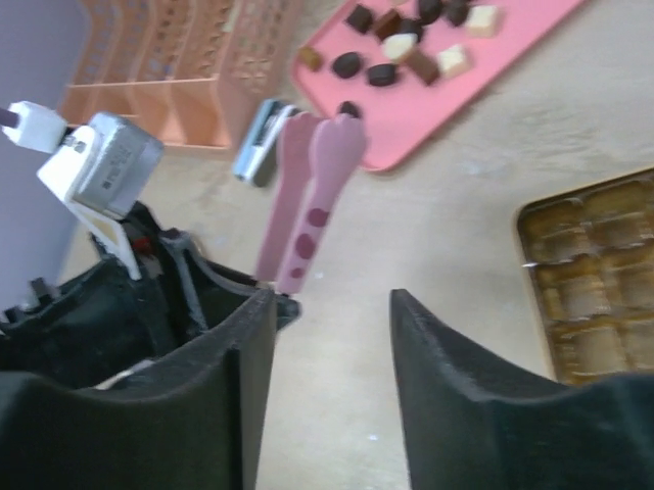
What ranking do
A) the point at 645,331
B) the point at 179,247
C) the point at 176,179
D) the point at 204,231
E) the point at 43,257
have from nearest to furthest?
the point at 179,247 → the point at 645,331 → the point at 204,231 → the point at 176,179 → the point at 43,257

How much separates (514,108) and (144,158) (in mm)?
332

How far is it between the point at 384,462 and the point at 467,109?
1.094ft

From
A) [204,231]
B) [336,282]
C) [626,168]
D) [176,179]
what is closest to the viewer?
[626,168]

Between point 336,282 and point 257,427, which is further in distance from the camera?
point 336,282

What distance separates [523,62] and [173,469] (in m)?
0.447

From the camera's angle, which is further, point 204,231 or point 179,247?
point 204,231

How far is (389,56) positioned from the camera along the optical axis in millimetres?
466

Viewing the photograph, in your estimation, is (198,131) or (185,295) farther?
(198,131)

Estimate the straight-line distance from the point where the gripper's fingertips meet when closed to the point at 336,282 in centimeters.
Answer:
30.1

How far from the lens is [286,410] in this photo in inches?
17.42

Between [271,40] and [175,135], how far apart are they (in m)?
0.182

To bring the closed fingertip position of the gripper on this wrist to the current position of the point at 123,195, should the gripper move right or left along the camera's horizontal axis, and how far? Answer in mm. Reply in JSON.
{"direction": "left", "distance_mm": 94}

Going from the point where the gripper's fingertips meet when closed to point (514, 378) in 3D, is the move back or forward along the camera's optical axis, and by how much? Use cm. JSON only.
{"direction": "back", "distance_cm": 7.7}

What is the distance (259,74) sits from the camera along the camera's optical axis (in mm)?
545

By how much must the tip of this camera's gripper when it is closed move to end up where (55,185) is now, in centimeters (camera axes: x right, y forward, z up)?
(-12.0, 4.6, 4.4)

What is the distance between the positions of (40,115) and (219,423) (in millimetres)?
191

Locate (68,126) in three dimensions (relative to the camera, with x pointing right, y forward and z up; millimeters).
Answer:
(-125, 217, 58)

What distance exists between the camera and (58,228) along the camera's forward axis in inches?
29.78

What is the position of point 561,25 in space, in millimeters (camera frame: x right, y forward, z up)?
(213, 398, 200)

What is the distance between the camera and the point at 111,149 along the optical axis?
0.193m

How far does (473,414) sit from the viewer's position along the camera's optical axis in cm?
6.6

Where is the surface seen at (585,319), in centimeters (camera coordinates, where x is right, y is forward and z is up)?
(18.1, 30.4, -5.2)

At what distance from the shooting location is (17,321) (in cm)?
20.9

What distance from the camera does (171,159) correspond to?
2.097 ft

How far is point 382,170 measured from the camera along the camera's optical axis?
445mm

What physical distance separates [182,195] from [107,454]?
1.934ft
